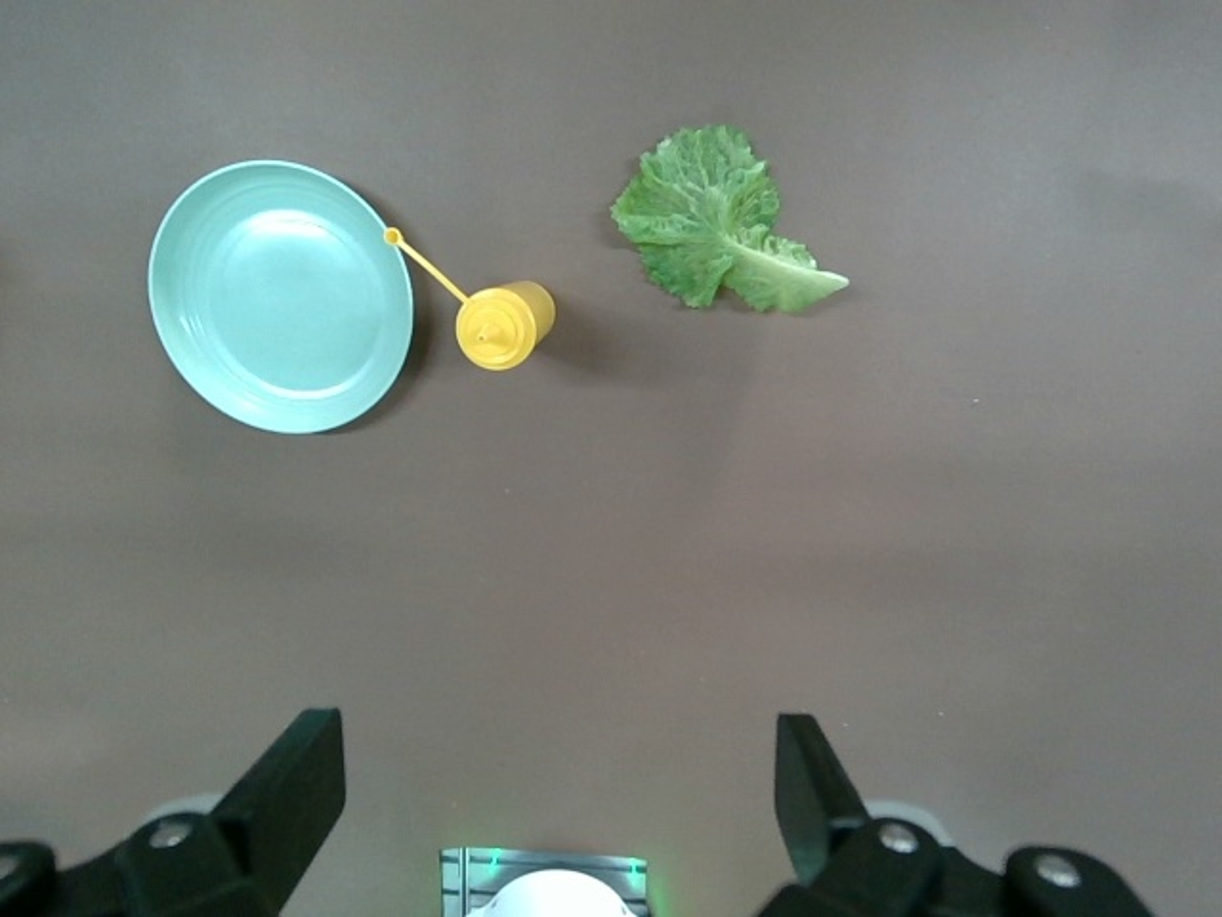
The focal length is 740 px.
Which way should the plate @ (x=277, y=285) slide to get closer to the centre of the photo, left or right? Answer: right
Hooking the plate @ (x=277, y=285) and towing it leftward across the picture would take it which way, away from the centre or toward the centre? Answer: away from the centre
